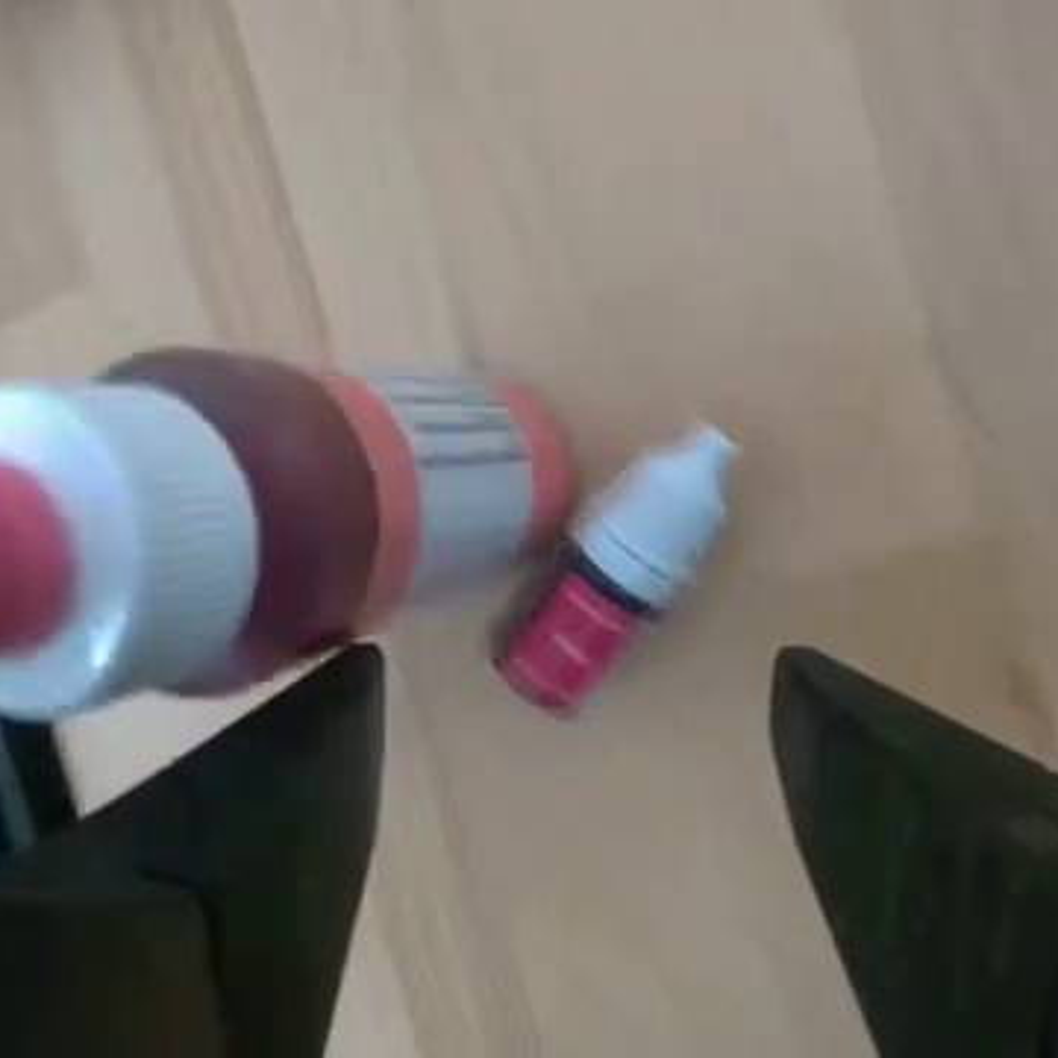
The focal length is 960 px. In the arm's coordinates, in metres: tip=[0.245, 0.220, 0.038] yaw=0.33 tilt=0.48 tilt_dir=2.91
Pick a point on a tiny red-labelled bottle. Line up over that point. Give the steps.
Tiny red-labelled bottle: pixel (621, 568)
Where the gripper would land: (691, 611)
Gap right in the picture ≈ -0.008 m
Gap up in the picture ≈ 0.009 m
Picture right, in the arm's axes = (cos(yaw), sin(yaw)) = (cos(0.33), sin(0.33)) = (0.946, 0.324)
Picture up, in the arm's axes = (-sin(yaw), cos(yaw)) = (-0.324, 0.946)
Move = gap right × picture right + gap up × picture up = -0.008 × (0.946, 0.324) + 0.009 × (-0.324, 0.946) = (-0.010, 0.006) m
Goal = tip + move = (0.245, 0.220) + (-0.010, 0.006) = (0.235, 0.226) m
Distance to move = √((-0.010)² + 0.006²) = 0.012 m
Lined up already (within 0.02 m)? 0.012 < 0.02, so yes
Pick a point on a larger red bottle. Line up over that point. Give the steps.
Larger red bottle: pixel (151, 527)
Where the gripper would land: (691, 611)
Gap right in the picture ≈ -0.022 m
Gap up in the picture ≈ 0.022 m
Picture right, in the arm's axes = (cos(yaw), sin(yaw)) = (cos(0.33), sin(0.33)) = (0.946, 0.324)
Picture up, in the arm's axes = (-sin(yaw), cos(yaw)) = (-0.324, 0.946)
Move = gap right × picture right + gap up × picture up = -0.022 × (0.946, 0.324) + 0.022 × (-0.324, 0.946) = (-0.028, 0.014) m
Goal = tip + move = (0.245, 0.220) + (-0.028, 0.014) = (0.217, 0.234) m
Distance to move = √((-0.028)² + 0.014²) = 0.031 m
Lined up already (within 0.02 m)? 0.031 ≥ 0.02, so no
